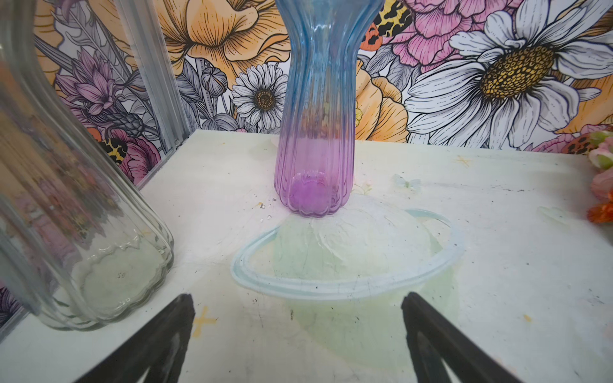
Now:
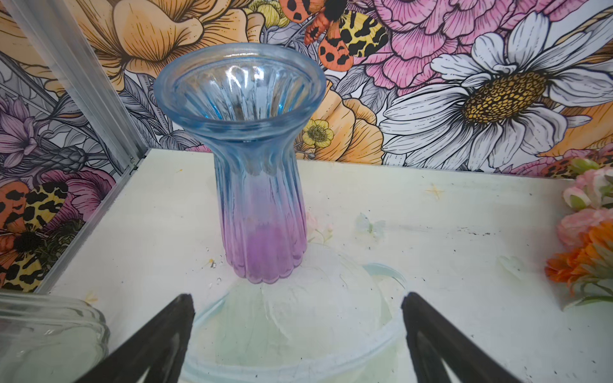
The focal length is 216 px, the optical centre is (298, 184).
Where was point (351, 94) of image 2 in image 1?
[380, 72]
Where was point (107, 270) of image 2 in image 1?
[164, 208]
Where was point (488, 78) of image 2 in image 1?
[501, 52]
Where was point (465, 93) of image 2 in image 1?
[482, 69]
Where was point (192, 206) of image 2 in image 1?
[237, 166]
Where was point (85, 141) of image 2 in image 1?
[144, 114]
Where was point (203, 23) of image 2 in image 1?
[259, 11]
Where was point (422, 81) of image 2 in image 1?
[442, 58]
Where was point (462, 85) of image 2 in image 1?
[478, 61]
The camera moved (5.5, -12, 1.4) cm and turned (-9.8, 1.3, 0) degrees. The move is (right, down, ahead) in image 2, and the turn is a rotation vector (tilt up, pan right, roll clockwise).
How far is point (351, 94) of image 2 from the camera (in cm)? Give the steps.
Same point in image 1: (380, 72)
Lens distortion: small, but non-square pixels can throw off triangulation
Estimated depth ≈ 34.2 cm
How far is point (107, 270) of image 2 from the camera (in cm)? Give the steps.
Same point in image 1: (164, 208)
Lens distortion: small
Without the rotation = (164, 208) rotated by (9.8, -1.3, 0) degrees = (158, 171)
Shift in y = 171 - 270 = -99 px
Pixels from centre = 171 - 184 = -13 px
Depth = (focal length * move down - pixels from centre * move ahead) / shift = (216 * (-12) - (-13) * 1.4) / (-99) = (-2592 - (-18.2)) / (-99) = -2573.8 / (-99) = 26.0 cm
